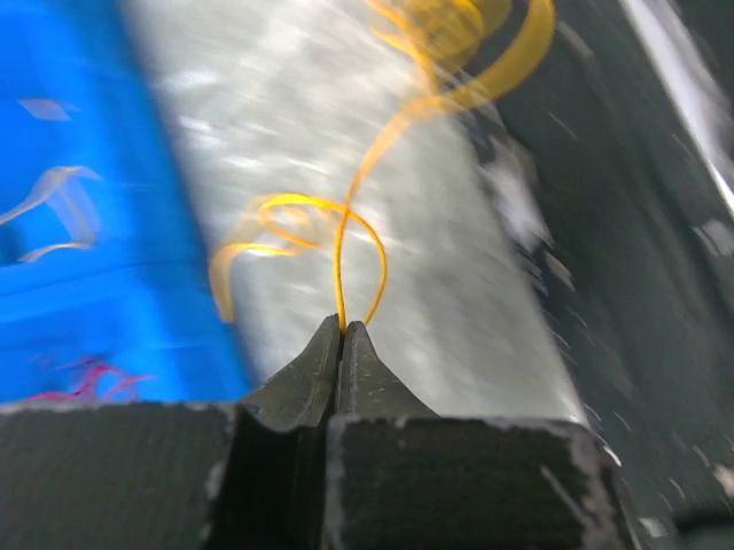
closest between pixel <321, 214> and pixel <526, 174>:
pixel <526, 174>
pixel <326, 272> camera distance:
0.218 meters
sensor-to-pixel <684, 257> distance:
0.142 meters
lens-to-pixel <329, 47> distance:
0.211 meters
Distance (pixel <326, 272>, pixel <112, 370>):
0.196 meters
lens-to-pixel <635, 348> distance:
0.151 meters
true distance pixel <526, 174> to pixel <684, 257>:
0.058 meters
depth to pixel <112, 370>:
0.313 meters
